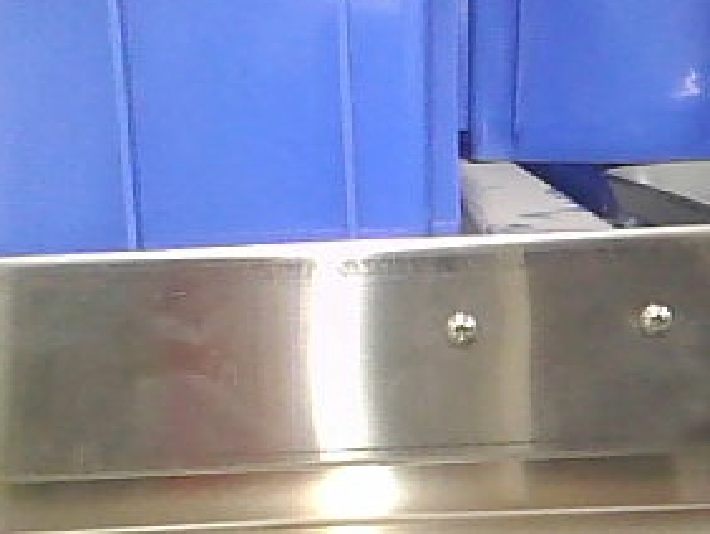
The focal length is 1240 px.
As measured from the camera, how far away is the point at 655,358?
0.363 meters

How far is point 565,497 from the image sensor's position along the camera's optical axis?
372mm

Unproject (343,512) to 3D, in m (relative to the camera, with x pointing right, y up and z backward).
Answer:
(-0.003, -0.072, -0.368)

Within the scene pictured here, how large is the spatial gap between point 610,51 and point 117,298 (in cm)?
33.2

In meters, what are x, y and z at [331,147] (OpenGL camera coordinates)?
(-0.007, 0.037, -0.387)

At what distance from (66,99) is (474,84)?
26.9 centimetres

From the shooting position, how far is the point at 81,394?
35.7 centimetres

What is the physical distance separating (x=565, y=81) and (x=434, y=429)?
0.286 m

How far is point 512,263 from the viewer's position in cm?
35.4

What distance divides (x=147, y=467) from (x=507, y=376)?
108 mm

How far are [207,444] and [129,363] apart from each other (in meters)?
0.033

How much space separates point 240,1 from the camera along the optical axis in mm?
373

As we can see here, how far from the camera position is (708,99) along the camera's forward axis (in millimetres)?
610

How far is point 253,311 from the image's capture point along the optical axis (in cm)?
35.6

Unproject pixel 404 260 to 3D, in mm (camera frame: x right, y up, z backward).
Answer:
(14, 2, -353)

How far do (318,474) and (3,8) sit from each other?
16.8 centimetres

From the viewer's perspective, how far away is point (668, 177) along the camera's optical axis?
1.502 feet

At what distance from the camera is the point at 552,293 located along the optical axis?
0.357 meters
